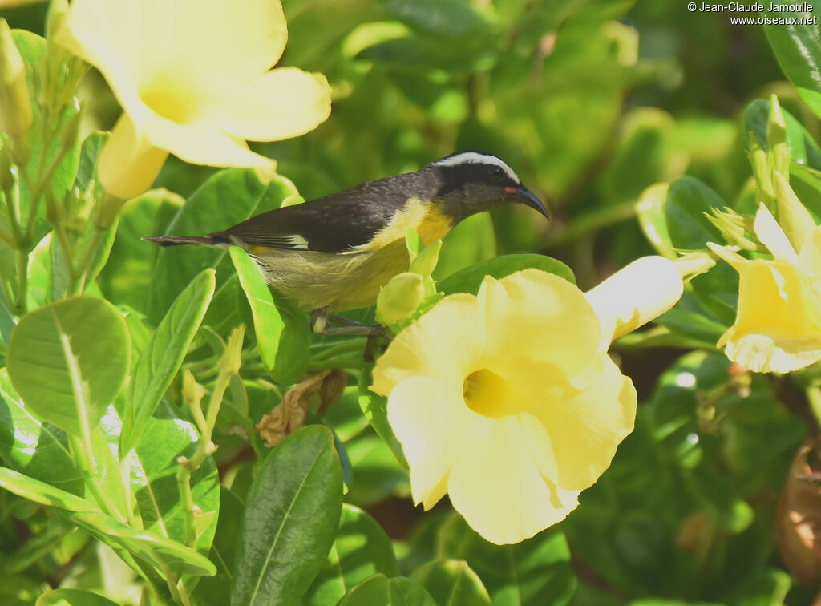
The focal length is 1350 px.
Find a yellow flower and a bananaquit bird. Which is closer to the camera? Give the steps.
Yellow flower: at (516, 393), depth ≈ 32.0 cm
Bananaquit bird: at (365, 233), depth ≈ 42.3 cm
Comparison: 32.0 < 42.3
Closer to the camera: yellow flower
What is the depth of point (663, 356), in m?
0.598
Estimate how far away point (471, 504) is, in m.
0.304
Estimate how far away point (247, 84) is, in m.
0.320
